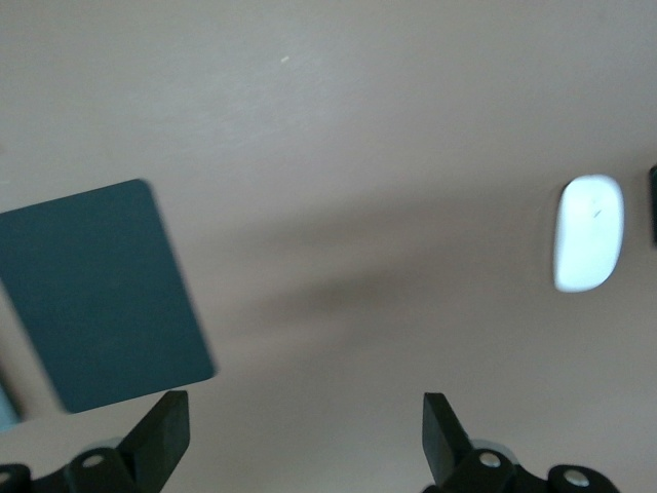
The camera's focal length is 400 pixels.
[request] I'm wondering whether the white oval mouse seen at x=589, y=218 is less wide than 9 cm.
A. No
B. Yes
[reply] B. Yes
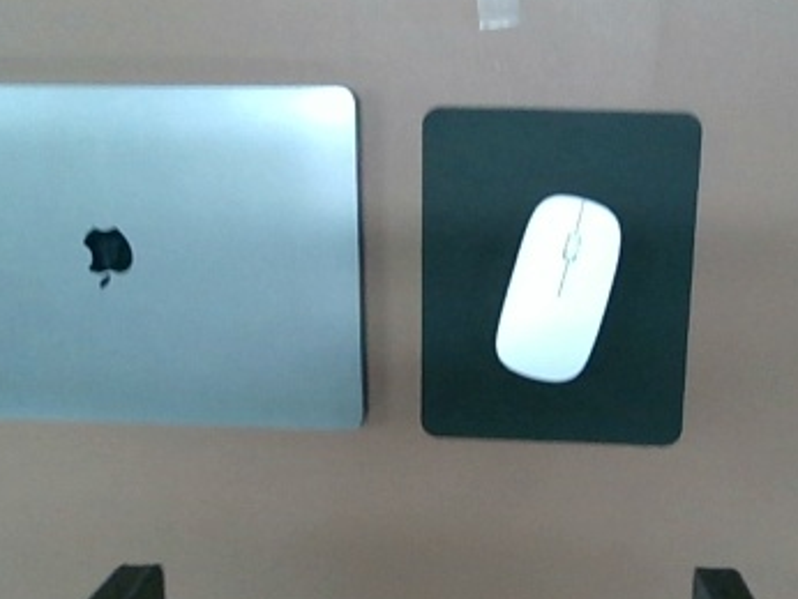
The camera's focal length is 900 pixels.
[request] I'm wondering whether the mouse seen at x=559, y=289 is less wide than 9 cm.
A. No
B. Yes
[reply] B. Yes
